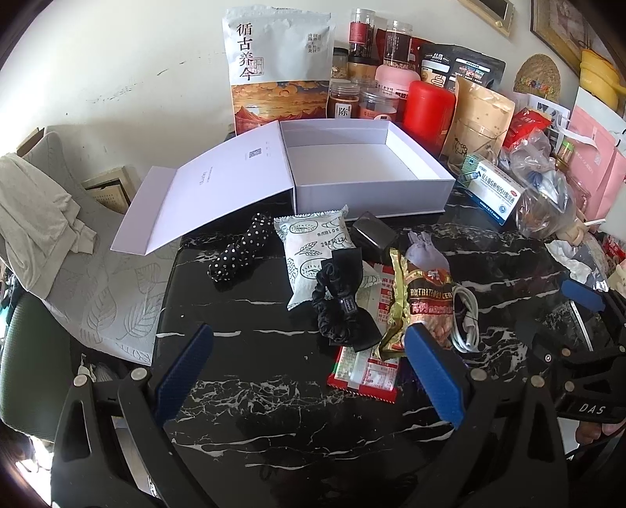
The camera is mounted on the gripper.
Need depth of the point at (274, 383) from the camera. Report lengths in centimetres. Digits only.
17.8
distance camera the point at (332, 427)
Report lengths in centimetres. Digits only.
15.4
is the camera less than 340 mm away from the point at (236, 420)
yes
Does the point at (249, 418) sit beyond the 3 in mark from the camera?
yes
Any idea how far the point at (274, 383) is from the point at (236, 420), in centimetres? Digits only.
4.8
